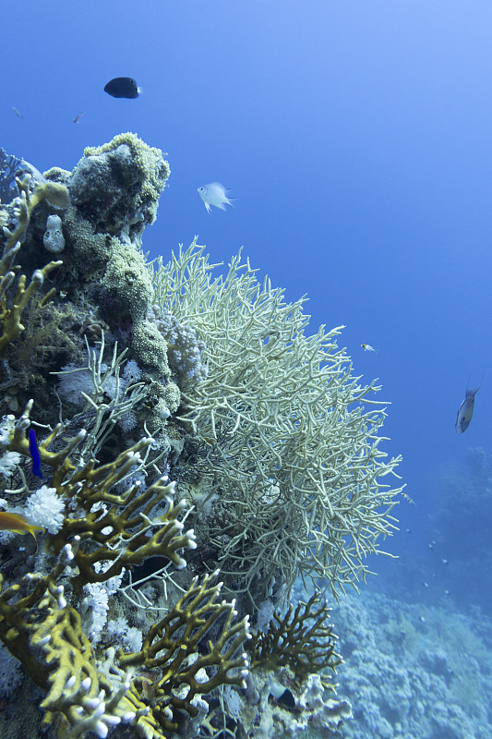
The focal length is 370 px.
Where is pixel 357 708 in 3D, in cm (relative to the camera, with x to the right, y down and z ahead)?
(262, 792, 856)

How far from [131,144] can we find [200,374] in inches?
81.2

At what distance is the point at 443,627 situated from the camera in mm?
16703

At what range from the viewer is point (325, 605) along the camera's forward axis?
4289 mm

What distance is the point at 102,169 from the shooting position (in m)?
2.89

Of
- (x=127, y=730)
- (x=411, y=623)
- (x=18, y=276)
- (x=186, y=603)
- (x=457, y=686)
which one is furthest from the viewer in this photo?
(x=411, y=623)

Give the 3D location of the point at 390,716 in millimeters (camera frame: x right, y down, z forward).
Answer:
(3511, 8452, 8914)

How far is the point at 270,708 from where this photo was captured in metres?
3.63

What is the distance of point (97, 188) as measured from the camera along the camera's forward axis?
2.89 metres

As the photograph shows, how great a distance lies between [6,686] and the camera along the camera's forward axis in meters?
1.66

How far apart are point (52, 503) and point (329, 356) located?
3155mm

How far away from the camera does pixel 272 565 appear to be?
3.90 meters

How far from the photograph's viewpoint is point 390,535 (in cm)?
424

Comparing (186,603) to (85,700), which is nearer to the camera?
(85,700)

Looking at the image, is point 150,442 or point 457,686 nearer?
point 150,442

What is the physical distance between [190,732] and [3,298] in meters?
2.80

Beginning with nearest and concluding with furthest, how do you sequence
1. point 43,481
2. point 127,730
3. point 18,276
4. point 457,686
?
point 127,730 → point 43,481 → point 18,276 → point 457,686

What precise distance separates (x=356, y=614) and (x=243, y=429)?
13245 mm

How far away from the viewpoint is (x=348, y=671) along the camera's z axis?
31.8 ft

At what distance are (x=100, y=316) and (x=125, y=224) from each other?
0.91m

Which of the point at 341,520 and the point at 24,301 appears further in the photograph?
the point at 341,520

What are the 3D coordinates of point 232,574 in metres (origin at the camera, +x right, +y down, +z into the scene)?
(-0.14, 2.03, 3.63)

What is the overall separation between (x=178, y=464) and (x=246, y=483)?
759 millimetres
